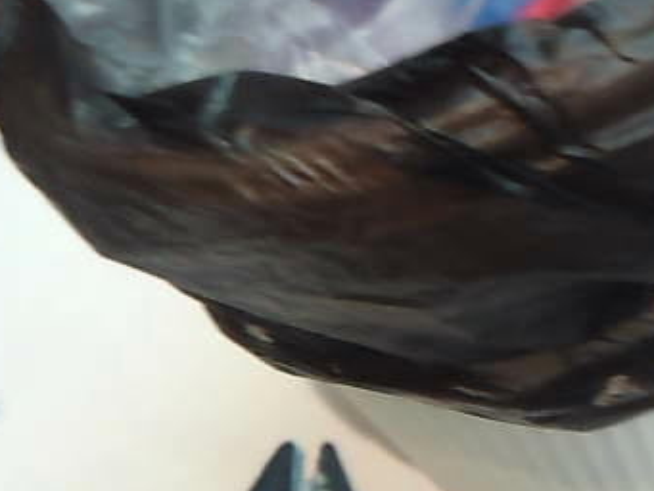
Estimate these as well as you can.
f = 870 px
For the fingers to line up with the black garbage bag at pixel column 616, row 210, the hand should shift 4.9 cm to the right.
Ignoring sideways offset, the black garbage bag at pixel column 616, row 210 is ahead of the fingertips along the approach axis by 6.4 cm.
